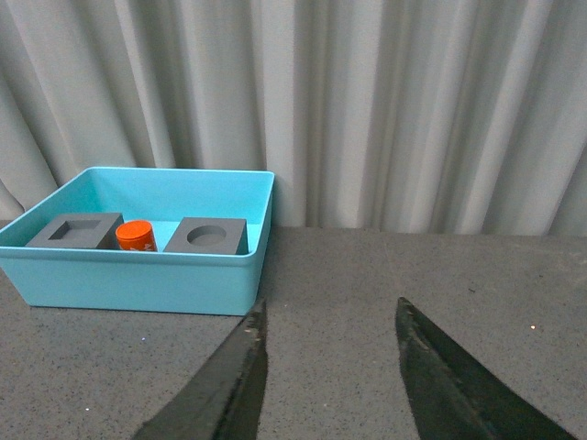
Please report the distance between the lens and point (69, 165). It's about 62.4 cm away.
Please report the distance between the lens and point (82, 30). It's about 49.7 cm away.
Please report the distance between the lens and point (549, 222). It's about 61.6 cm away.
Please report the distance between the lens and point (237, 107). It's about 57.0 cm away.
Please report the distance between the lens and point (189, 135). It's about 61.3 cm away.
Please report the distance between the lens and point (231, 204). It's about 62.9 cm away.
